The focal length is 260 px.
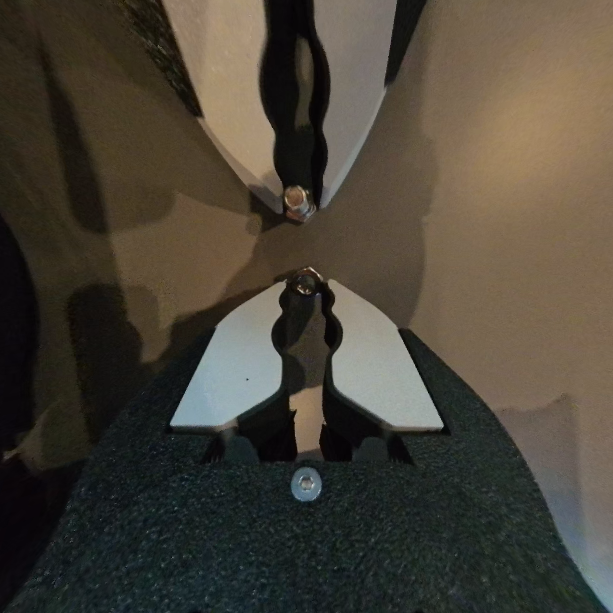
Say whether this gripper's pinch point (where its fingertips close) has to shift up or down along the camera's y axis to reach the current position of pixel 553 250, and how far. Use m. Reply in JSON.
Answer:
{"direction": "up", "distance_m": 0.022}

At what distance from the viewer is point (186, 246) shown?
6.09 inches

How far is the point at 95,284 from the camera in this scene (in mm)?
163

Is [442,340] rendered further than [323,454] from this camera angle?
No

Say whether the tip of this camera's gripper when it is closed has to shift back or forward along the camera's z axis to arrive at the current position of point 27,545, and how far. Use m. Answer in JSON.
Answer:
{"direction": "forward", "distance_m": 0.031}

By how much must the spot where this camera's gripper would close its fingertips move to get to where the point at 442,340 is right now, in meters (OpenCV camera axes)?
(0.088, 0.032, 0.024)

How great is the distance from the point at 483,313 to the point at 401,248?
6.7 centimetres

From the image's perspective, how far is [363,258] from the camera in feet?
0.503

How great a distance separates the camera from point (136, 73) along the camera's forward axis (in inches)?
5.10

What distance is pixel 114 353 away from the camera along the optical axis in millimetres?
177

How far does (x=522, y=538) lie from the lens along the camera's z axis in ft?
0.146

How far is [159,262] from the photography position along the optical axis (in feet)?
0.518

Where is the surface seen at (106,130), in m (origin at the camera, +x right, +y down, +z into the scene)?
(-0.107, -0.094, 0.138)

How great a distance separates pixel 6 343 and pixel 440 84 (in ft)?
0.937

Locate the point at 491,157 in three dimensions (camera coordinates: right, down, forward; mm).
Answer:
(97, -78, 135)

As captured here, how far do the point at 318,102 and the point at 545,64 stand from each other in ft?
0.387

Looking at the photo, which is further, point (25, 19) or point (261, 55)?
point (25, 19)

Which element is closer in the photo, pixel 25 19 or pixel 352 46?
pixel 352 46

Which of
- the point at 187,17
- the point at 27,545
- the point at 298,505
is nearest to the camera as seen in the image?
the point at 298,505

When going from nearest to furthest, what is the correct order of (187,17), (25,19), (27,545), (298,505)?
(298,505) → (187,17) → (25,19) → (27,545)

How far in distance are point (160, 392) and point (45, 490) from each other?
0.853ft

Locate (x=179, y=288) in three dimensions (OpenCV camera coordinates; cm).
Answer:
(-8.0, -1.1, 16.2)

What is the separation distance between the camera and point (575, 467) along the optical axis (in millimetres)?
190

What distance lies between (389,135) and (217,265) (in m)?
0.119

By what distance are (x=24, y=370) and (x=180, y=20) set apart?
229 mm

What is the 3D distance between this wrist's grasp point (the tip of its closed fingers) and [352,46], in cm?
9.6

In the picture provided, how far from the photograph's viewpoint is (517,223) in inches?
5.68
